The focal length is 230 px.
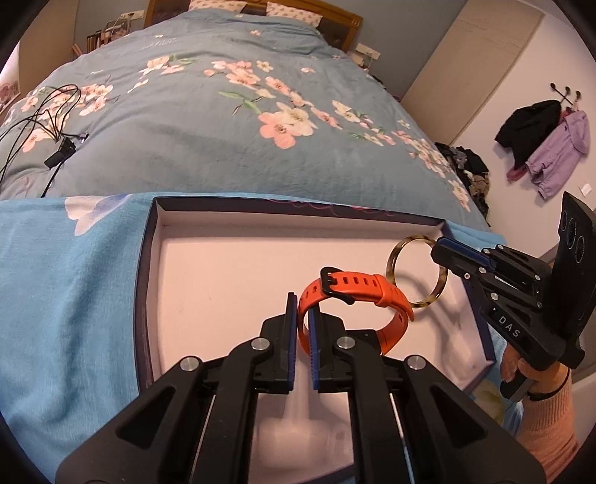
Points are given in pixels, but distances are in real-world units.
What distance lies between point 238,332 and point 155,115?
1.113 feet

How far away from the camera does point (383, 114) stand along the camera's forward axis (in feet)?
2.517

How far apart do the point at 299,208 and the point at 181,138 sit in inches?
9.21

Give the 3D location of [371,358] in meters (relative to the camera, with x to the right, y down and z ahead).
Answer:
(0.024, 0.041, 0.069)

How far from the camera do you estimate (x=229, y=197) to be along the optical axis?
14.7 cm

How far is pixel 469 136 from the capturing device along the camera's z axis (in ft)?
4.400

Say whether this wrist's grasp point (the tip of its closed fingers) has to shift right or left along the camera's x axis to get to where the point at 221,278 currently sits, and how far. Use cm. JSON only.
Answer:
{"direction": "left", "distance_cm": 5.3}

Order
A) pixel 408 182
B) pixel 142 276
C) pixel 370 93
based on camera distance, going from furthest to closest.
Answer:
pixel 370 93 → pixel 408 182 → pixel 142 276

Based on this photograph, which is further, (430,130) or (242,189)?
(430,130)

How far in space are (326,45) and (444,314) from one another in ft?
5.846

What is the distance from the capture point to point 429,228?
0.244 m

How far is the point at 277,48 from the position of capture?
0.868m

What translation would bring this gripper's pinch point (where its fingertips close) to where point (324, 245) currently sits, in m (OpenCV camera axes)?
(0.020, -0.030, 0.059)

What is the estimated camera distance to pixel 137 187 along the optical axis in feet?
0.767

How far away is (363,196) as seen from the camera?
0.391 meters

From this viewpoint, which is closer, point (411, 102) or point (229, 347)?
point (229, 347)

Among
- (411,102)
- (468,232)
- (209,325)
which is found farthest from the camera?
(411,102)

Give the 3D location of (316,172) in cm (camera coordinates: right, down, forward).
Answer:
(2.5, -10.8, 35.8)

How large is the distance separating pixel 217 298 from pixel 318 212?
98 millimetres

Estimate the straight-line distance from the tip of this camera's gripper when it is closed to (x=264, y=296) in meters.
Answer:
0.031

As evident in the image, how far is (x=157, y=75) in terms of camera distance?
332 mm

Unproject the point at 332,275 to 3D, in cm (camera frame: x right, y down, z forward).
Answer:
(1.6, 1.7, 11.2)

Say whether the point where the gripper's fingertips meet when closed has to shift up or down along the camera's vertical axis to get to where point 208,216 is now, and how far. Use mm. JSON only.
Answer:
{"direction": "up", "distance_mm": 51}

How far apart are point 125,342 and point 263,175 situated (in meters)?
0.278

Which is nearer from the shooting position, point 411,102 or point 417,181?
point 417,181

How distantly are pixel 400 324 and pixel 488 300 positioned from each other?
0.069 m

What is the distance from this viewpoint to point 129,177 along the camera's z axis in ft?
0.749
